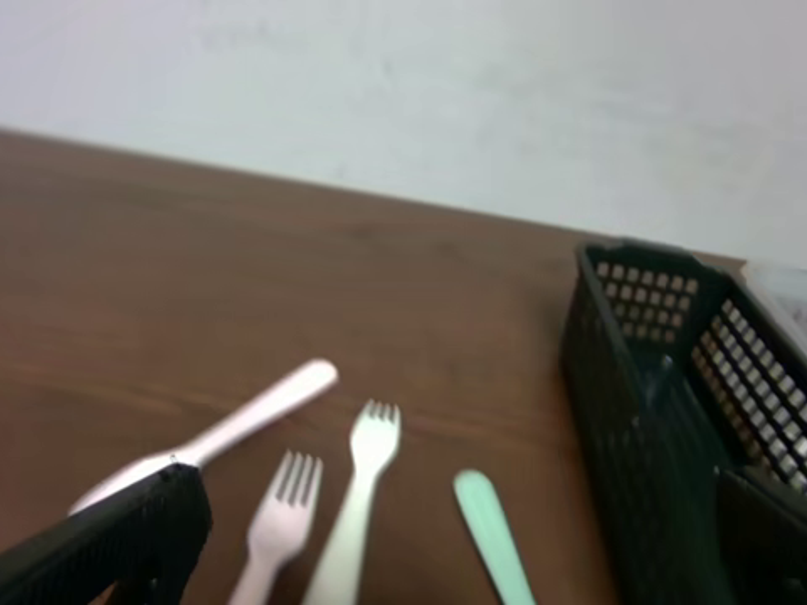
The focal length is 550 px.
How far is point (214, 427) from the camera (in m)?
0.30
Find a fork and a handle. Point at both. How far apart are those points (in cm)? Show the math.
Fork: at (279, 526), depth ≈ 25.8 cm
Handle: at (313, 377), depth ≈ 34.5 cm
Difference across the image ≈ 6.0 cm
Depth difference = 34.5 - 25.8 = 8.7 cm
Total distance = sqrt(difference across the image^2 + depth difference^2) = sqrt(6.0^2 + 8.7^2) = 10.6 cm
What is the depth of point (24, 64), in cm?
52.3
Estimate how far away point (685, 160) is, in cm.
59.9
